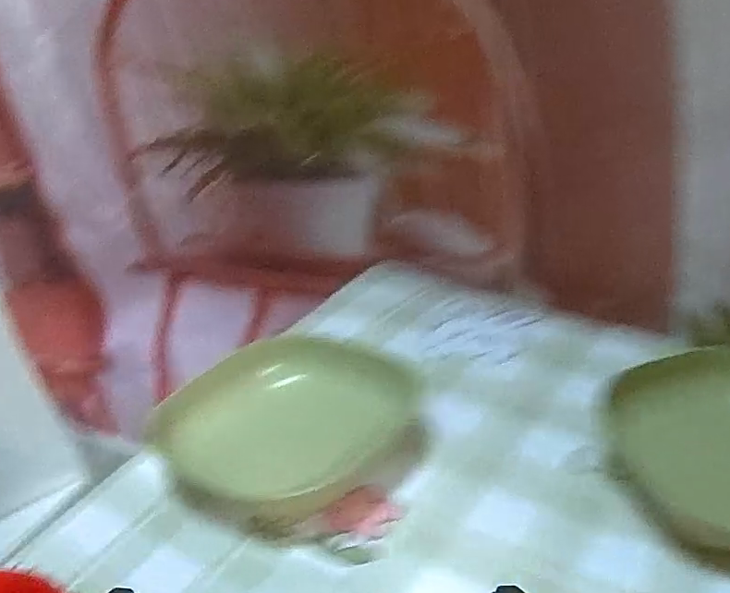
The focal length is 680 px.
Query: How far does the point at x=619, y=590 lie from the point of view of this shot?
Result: About 0.293 m from the camera.
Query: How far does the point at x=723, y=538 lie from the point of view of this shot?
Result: About 0.289 m from the camera.
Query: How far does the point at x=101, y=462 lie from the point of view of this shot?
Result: About 1.051 m from the camera.
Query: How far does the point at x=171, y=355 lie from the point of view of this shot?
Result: About 0.790 m from the camera.
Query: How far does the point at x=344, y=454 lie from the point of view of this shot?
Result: About 0.401 m from the camera.
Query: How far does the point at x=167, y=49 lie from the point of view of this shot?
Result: About 0.589 m from the camera.
